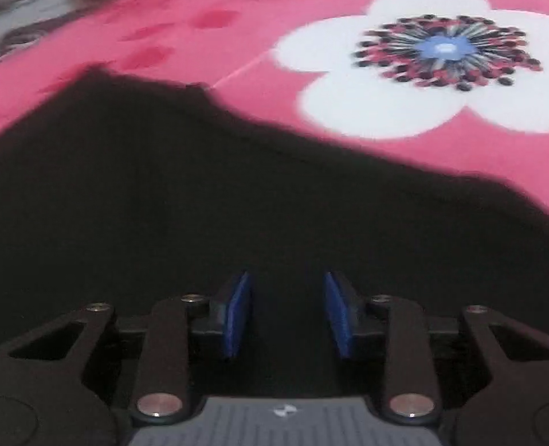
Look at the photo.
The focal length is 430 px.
Question: what depth is pixel (432, 164) at
Use a full sentence.
Answer: The estimated depth of pixel (432, 164) from the camera is 0.207 m.

Question: Pixel (346, 70) — depth? Use a full sentence.
Answer: The depth of pixel (346, 70) is 0.283 m.

Question: I need the actual distance from pixel (101, 179) to pixel (432, 164), not the on-screen one. Use a full sentence.
Answer: The distance from pixel (101, 179) to pixel (432, 164) is 0.182 m.

